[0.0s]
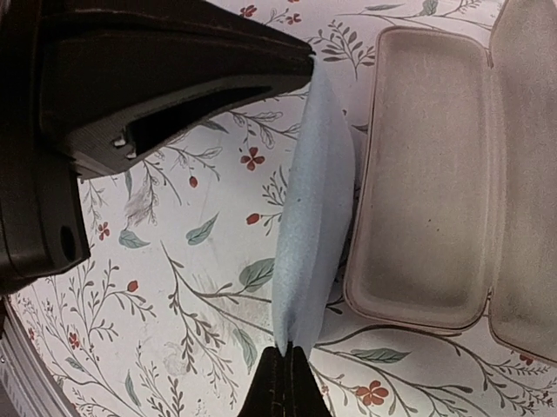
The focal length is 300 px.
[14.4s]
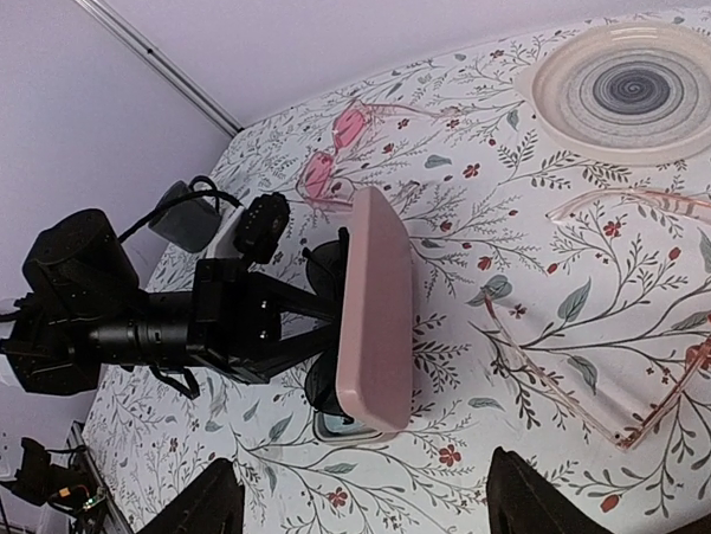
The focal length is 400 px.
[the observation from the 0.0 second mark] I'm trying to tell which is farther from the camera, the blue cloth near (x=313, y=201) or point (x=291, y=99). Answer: Point (x=291, y=99) lies farther out.
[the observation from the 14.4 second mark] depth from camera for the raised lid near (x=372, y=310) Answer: Approximately 0.225m.
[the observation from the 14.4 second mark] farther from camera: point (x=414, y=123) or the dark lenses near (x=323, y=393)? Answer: My answer is point (x=414, y=123).
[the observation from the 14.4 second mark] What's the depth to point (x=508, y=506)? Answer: Around 0.080m.
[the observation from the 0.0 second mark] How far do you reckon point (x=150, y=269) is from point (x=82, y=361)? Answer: It comes to 0.119m.
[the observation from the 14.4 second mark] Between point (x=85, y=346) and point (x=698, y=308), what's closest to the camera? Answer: Point (x=698, y=308) is nearer.
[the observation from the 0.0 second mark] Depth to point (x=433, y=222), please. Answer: The depth is 0.132m.
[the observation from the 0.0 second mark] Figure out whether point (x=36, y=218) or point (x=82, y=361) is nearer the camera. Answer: Point (x=36, y=218) is nearer the lens.
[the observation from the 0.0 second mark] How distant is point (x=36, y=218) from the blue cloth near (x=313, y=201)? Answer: It comes to 0.092m.
